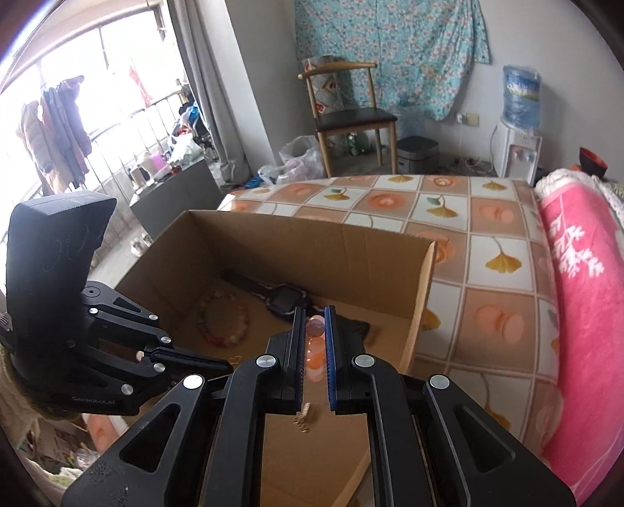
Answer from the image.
the depth at the point at 427,342 (inches)? Tell me briefly.

Approximately 7.6in.

Give an estimate of the distance between the point at 421,163 and the point at 259,246. Use inches. Tell me briefly.

They're about 47.3in apart.

Which sits further from the lens, the point at 172,81 or the point at 259,246? Tell me briefly.

The point at 172,81 is the farther one.

How much distance separates the camera from the point at 284,61 (inches)? Tell me briefly.

Roughly 50.9in from the viewpoint.

Is it the case that the point at 421,163 is closer to the camera than the point at 369,374? Yes or no?

No

Looking at this photo, what's the depth of the point at 495,162 (inches)? Tell me briefly.

46.3in or so.

